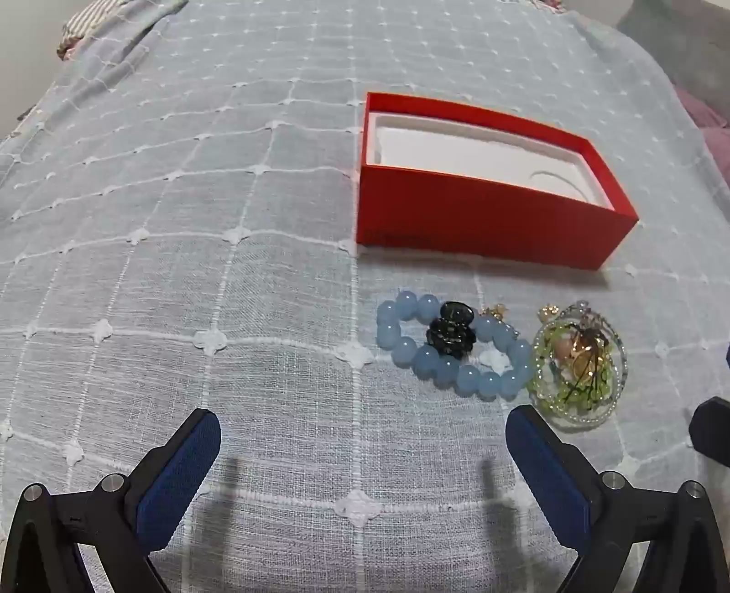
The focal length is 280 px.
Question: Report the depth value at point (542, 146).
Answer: 20.9 centimetres

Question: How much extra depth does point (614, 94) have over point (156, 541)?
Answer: 39.8 centimetres

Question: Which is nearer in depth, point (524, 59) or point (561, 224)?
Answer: Point (561, 224)

